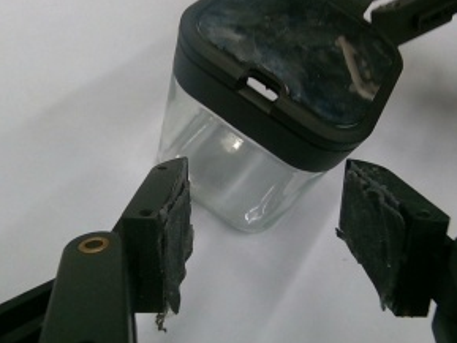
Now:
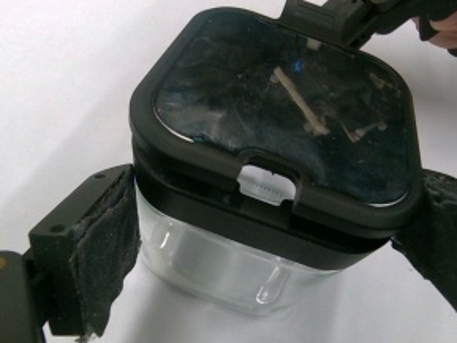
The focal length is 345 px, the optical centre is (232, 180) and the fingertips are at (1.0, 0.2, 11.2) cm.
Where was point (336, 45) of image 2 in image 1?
[355, 16]
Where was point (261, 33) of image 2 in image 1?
out of view
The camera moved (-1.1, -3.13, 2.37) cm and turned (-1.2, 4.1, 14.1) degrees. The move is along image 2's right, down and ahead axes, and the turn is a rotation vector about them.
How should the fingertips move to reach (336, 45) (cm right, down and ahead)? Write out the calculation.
Same point in image 1: (355, 16)
Lens distortion: small
Corrected for the turn = (355, 16) rotated by (1.2, -4.1, -14.1) degrees = (285, -12)
Shift in y = -12 − 45 = -57 px
Pixels from centre = -12 − 180 = -192 px
Depth = (focal length × move down − pixels from centre × move ahead) ÷ shift = (345 × (-3.13) − (-192) × 2.37) ÷ (-57) = (-1079.85 − (-455.04)) ÷ (-57) = -624.81 ÷ (-57) = 11.0 cm
Right of the camera = (x − centre x) × depth ÷ focal length = (336 − 232) × 11.0 ÷ 345 = 3.3 cm
Down from the camera = (y − centre y) × depth ÷ focal length = (45 − 180) × 11.0 ÷ 345 = -4.3 cm
Offset = (right, down, depth) − fingertips = (3.3, -4.3, 11.0) − (1.0, 0.2, 11.2) = (2.3, -4.5, -0.2) cm
Between the fingers? no
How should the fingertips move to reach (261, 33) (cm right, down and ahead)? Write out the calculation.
Same point in image 1: out of view, so can't triangulate
Depth by eye ≈ 10.2 cm
Right of the camera = (x − centre x) × depth ÷ focal length = (261 − 232) × 10.2 ÷ 345 = 0.9 cm
Down from the camera = (y − centre y) × depth ÷ focal length = (33 − 180) × 10.2 ÷ 345 = -4.3 cm
Offset = (right, down, depth) − fingertips = (0.9, -4.3, 10.2) − (1.0, 0.2, 11.2) = (-0.1, -4.5, -1.0) cm
Between the fingers? no
